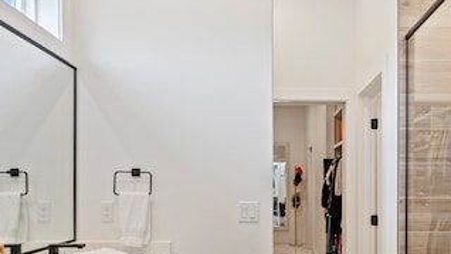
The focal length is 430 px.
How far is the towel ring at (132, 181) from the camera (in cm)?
246.1
